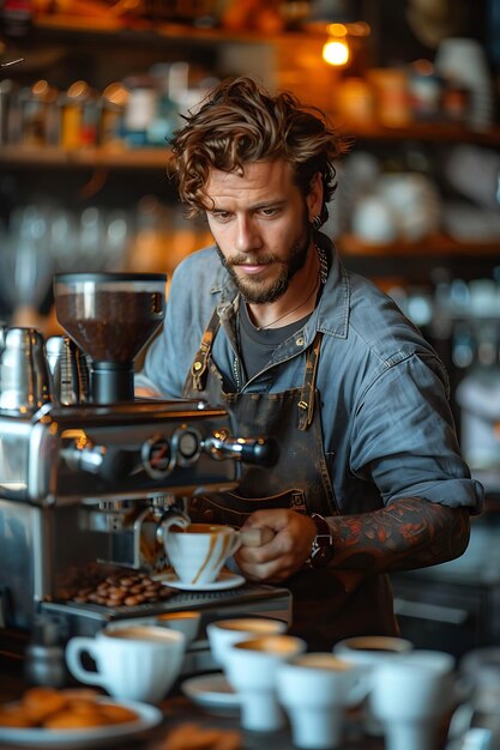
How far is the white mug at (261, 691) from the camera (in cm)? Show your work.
Opposite edges: (266, 635), (266, 732)
True size ≈ 10.7 cm
Size in pixels = 732 - 635 = 97 px
Focal length ≈ 1740 px
Depth = focal length * true size / size in pixels = 1740 * 10.7 / 97 = 191.9 cm
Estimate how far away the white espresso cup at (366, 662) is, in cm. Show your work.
Opposite edges: (376, 636), (376, 736)
True size ≈ 11.4 cm
Size in pixels = 736 - 636 = 100 px
Depth = focal length * true size / size in pixels = 1740 * 11.4 / 100 = 198.4 cm
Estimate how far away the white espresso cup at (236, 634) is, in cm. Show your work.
Opposite edges: (214, 659), (282, 620)
True size ≈ 9.3 cm
Size in pixels = sqrt((282 - 214)^2 + (659 - 620)^2) = 78 px
Depth = focal length * true size / size in pixels = 1740 * 9.3 / 78 = 207.5 cm
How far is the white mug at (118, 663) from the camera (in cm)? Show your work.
Opposite edges: (65, 656), (181, 666)
True size ≈ 13.4 cm
Size in pixels = sqrt((181 - 65)^2 + (666 - 656)^2) = 116 px
Depth = focal length * true size / size in pixels = 1740 * 13.4 / 116 = 201.0 cm
